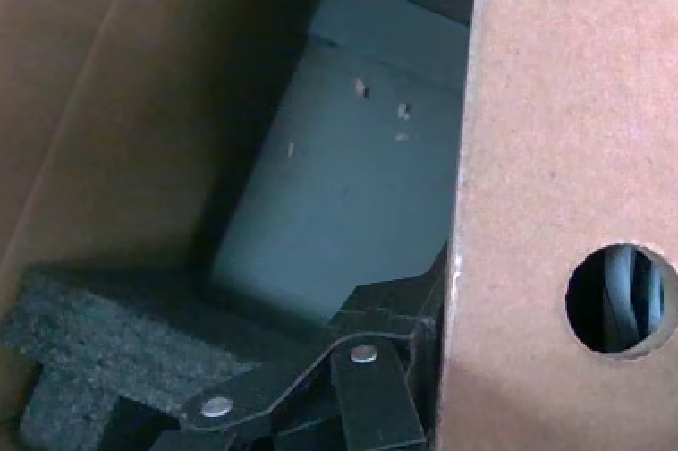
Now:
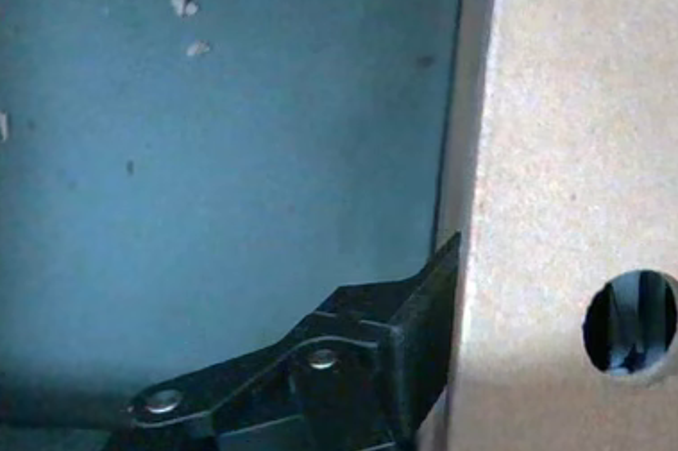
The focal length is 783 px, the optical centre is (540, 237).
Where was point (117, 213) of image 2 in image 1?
[330, 212]
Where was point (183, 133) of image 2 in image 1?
[380, 178]
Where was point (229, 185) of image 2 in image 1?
[394, 213]
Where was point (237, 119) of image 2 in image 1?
[410, 178]
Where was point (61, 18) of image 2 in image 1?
[340, 104]
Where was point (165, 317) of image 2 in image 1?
[335, 277]
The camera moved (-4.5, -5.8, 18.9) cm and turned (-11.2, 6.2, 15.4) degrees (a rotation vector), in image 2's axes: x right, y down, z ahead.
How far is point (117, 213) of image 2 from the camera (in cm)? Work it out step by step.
In image 1: (330, 212)
Lens distortion: small
Corrected for the turn = (330, 212) rotated by (11.2, -6.2, -15.4) degrees = (212, 126)
Shift in x = 212 - 117 = 95 px
Pixels from centre = 212 - 540 = -328 px
Depth = (focal length · move right - pixels from centre · move ahead) / shift = (783 · (-4.5) - (-328) · 18.9) / 95 = (-3523.5 - (-6199.2)) / 95 = 2675.7 / 95 = 28.2 cm
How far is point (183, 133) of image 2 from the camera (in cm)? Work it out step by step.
In image 1: (380, 178)
Lens distortion: small
Corrected for the turn = (380, 178) rotated by (11.2, -6.2, -15.4) degrees = (252, 77)
Shift in x = 252 - 183 = 69 px
Pixels from centre = 252 - 540 = -288 px
Depth = (focal length · move right - pixels from centre · move ahead) / shift = (783 · (-4.5) - (-288) · 18.9) / 69 = (-3523.5 - (-5443.2)) / 69 = 1919.7 / 69 = 27.8 cm
